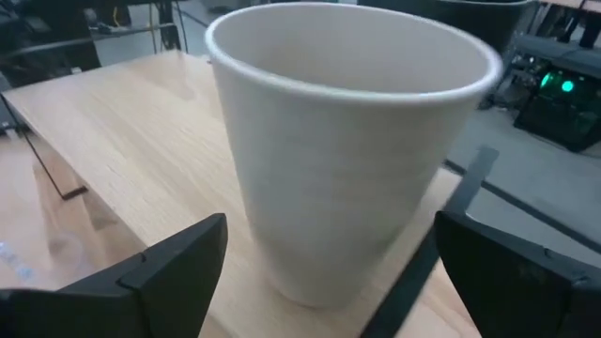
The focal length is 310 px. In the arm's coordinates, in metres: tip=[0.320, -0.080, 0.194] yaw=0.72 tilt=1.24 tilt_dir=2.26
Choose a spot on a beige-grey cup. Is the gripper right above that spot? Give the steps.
Beige-grey cup: pixel (347, 161)
Spot straight below the gripper: (316, 285)
Error right in the image ≈ -0.002 m
Error up in the image ≈ -0.013 m (measured in the arm's xy plane; from this camera angle, the point appears above the landing spot)
Image right, in the arm's axes = (cos(yaw), sin(yaw)) = (cos(0.72), sin(0.72)) = (0.752, 0.659)
Image up, in the arm's axes = (-sin(yaw), cos(yaw)) = (-0.659, 0.752)
Move = error right × image right + error up × image up = -0.002 × (0.752, 0.659) + (-0.013) × (-0.659, 0.752) = (0.007, -0.011) m
Goal = tip + move = (0.320, -0.080) + (0.007, -0.011) = (0.327, -0.091) m
Distance to move = √(0.007² + (-0.011)²) = 0.013 m
Lined up (within 0.02 m)? 0.013 < 0.02, so yes
